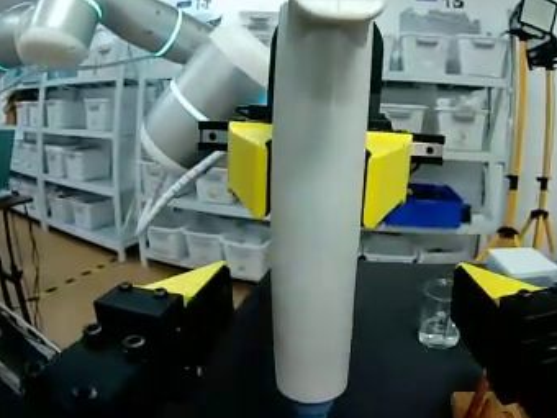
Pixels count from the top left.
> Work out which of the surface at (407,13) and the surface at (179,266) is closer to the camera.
The surface at (407,13)
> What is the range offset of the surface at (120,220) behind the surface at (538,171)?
0.52 m
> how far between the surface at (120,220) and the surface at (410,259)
2.04 m
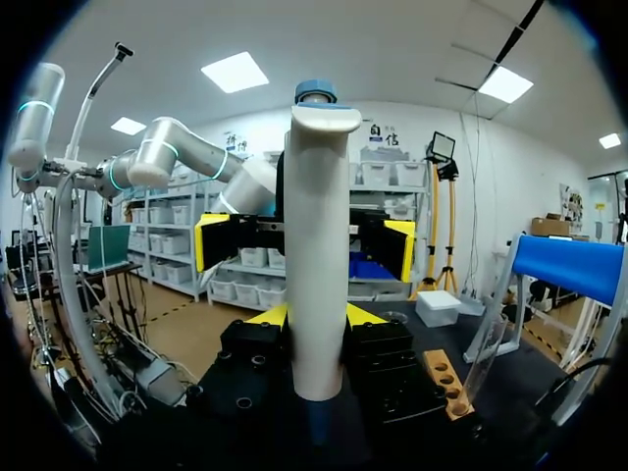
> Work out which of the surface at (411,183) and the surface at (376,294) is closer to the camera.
The surface at (411,183)
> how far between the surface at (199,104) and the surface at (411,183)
2.87 m
